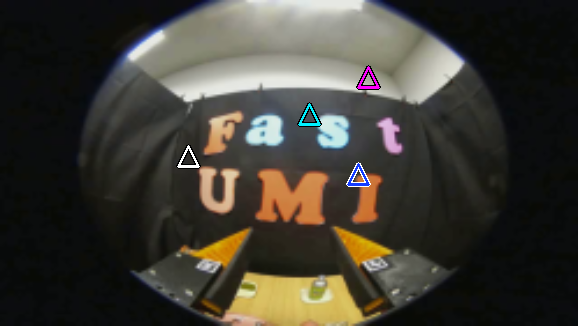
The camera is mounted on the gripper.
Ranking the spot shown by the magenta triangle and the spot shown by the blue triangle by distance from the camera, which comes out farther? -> spot shown by the magenta triangle
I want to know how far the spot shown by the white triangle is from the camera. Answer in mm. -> 842
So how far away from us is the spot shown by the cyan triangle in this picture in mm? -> 814
